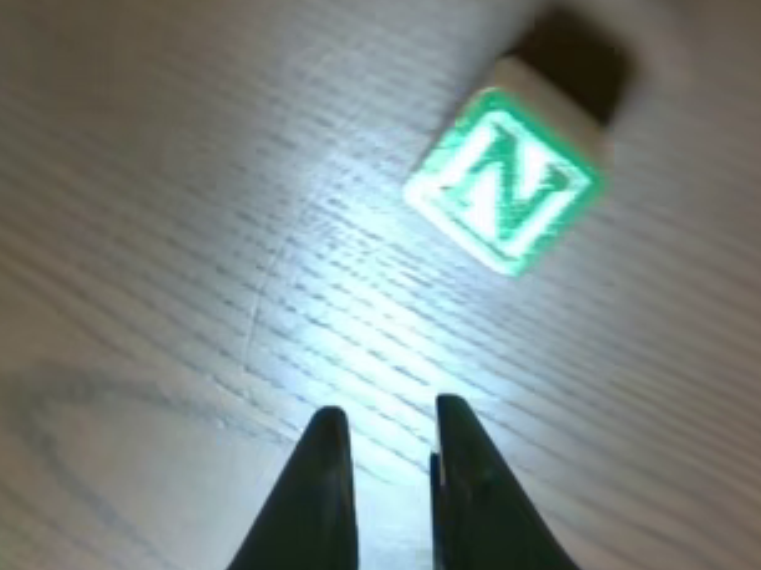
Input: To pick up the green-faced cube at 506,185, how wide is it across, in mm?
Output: The green-faced cube at 506,185 is approximately 29 mm in width.
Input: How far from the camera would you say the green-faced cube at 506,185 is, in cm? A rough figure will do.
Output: The depth of the green-faced cube at 506,185 is 16 cm.
